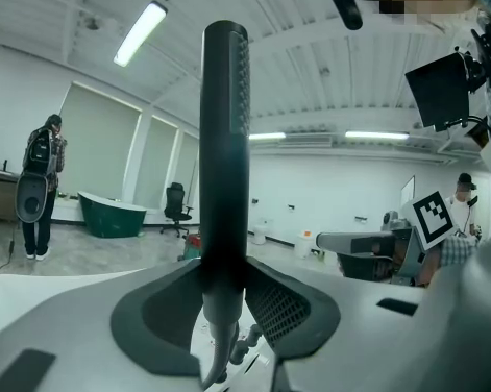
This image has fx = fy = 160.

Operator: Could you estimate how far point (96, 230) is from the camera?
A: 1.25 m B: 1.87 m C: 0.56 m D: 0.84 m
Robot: B
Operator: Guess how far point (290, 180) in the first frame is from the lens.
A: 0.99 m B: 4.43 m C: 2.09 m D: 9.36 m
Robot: B
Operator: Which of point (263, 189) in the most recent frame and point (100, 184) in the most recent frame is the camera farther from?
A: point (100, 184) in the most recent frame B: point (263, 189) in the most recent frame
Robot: B
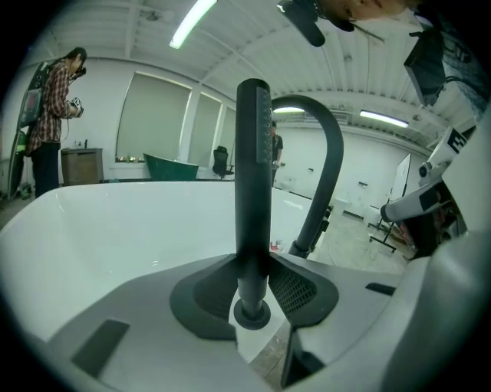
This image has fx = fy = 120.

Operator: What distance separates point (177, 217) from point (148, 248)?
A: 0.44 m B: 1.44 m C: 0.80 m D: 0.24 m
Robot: D
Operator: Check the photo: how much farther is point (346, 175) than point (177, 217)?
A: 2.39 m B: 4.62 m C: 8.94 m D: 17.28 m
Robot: A
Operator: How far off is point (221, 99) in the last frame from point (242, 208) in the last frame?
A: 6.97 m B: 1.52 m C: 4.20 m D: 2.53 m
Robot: C
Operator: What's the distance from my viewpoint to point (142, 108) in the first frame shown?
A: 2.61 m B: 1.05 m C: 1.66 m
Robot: A
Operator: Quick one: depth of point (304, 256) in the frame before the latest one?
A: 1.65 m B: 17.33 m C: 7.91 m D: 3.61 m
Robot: D
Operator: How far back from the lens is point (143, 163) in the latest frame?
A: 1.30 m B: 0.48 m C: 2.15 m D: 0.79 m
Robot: C
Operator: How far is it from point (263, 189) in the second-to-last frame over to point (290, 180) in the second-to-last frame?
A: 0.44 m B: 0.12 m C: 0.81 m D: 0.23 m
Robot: C
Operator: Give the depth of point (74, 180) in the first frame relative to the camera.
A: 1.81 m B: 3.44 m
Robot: A
